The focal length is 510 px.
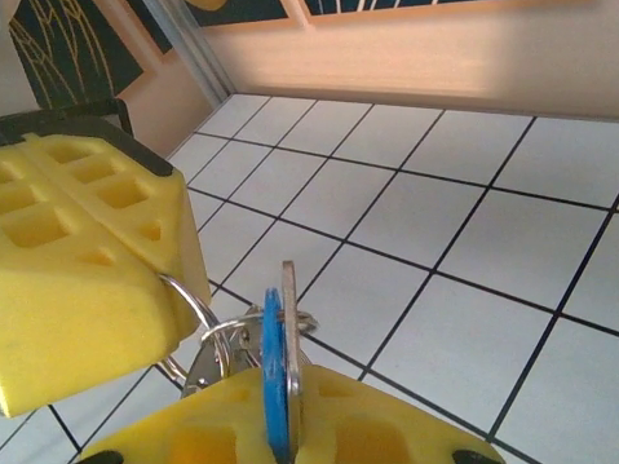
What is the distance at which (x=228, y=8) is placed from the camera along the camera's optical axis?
71.6cm

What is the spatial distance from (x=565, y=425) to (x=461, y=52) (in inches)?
14.55

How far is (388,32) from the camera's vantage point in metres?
0.572

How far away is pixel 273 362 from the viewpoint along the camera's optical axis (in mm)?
66

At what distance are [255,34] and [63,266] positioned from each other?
70.7 cm

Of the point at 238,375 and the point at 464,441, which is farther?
the point at 238,375

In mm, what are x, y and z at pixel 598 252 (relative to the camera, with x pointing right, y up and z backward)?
(211, -15, -387)

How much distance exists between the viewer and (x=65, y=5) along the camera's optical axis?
686mm

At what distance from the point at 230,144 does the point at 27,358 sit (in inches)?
26.22

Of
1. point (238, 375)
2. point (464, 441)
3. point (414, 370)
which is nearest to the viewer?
point (464, 441)

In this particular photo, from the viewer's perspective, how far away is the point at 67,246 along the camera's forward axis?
0.289 feet

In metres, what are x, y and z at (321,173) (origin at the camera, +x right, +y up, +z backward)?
(0.013, 0.068, -0.594)

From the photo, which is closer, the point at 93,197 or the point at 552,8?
the point at 93,197

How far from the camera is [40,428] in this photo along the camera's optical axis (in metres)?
0.508

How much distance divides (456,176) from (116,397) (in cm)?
39.3

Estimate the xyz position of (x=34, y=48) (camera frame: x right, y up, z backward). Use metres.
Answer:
(-0.384, 0.256, -0.672)

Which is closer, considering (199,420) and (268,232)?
(199,420)

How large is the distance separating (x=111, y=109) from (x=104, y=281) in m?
0.101

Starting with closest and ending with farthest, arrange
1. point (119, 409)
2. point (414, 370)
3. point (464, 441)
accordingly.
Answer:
point (464, 441) < point (414, 370) < point (119, 409)

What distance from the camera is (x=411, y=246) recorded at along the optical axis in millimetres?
465

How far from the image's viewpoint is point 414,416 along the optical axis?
0.073 m

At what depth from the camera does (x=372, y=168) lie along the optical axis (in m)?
0.559

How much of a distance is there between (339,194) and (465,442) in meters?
0.493
